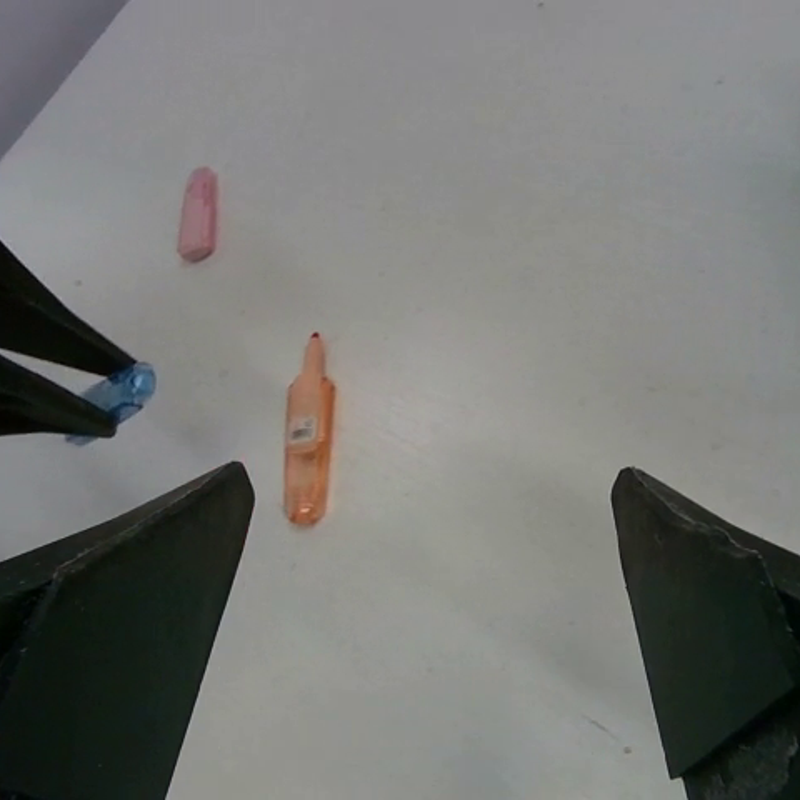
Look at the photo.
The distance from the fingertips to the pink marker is 0.411 metres.
